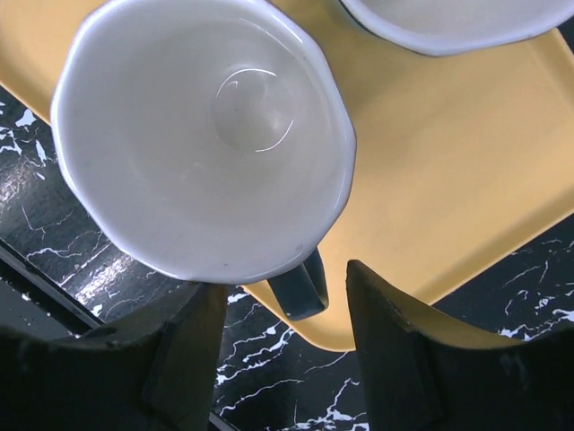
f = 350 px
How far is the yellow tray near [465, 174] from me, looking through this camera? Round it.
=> Somewhere near 0.21 m.
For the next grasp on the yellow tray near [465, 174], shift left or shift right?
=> right
